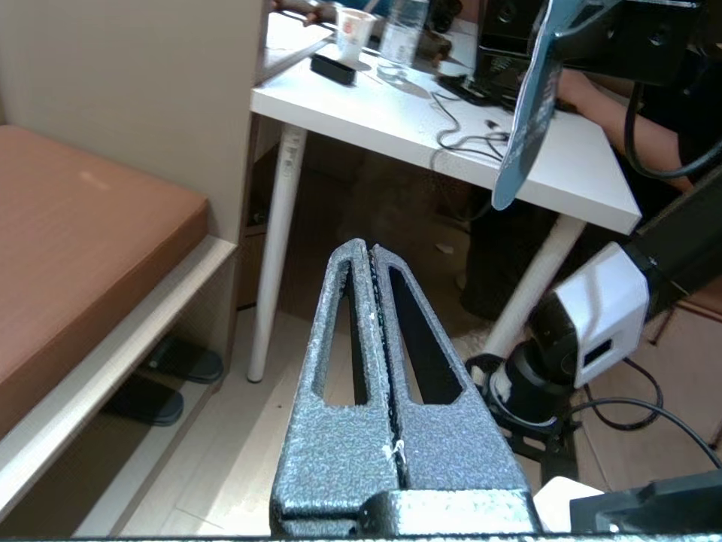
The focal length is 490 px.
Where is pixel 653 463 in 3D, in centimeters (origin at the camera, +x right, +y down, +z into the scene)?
(75.1, 49.7, 131.4)

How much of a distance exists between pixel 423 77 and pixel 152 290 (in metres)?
0.656

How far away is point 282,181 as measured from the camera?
848mm

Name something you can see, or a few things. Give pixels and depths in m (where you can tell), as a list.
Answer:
- white table [414, 128]: 0.762 m
- sign [530, 114]

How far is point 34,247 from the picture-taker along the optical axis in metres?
0.627

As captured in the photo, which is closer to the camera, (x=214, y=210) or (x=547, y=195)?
(x=547, y=195)

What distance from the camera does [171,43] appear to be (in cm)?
72.0

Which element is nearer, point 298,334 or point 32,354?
point 32,354

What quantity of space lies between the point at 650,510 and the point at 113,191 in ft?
2.617

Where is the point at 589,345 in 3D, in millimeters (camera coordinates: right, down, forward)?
(228, 75, 511)

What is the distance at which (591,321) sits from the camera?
0.504 m

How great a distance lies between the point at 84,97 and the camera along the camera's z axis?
80.8 cm

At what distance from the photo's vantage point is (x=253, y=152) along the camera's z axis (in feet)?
2.676

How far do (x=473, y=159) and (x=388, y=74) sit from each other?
0.302 metres

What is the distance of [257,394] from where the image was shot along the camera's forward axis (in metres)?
1.148

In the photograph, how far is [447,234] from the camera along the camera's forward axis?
189.3cm

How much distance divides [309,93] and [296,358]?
70.6 cm

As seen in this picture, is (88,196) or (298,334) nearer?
(88,196)
